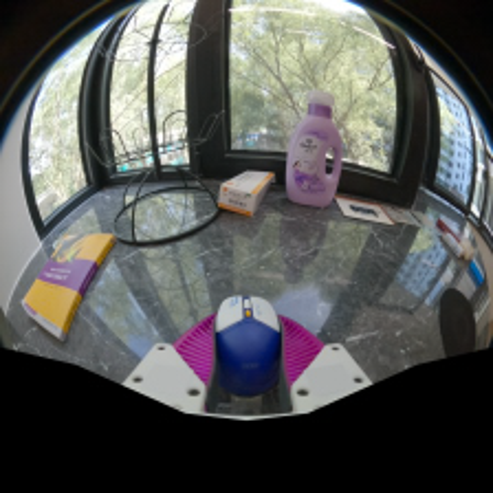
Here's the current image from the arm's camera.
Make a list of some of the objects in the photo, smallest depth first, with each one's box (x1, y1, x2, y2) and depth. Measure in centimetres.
1. white and orange box: [218, 172, 275, 216]; 35.4 cm
2. purple detergent bottle: [286, 90, 341, 207]; 39.5 cm
3. black wire rack: [86, 110, 224, 246]; 40.7 cm
4. white paper card: [337, 196, 394, 224]; 43.4 cm
5. white paper card: [383, 207, 420, 227]; 43.7 cm

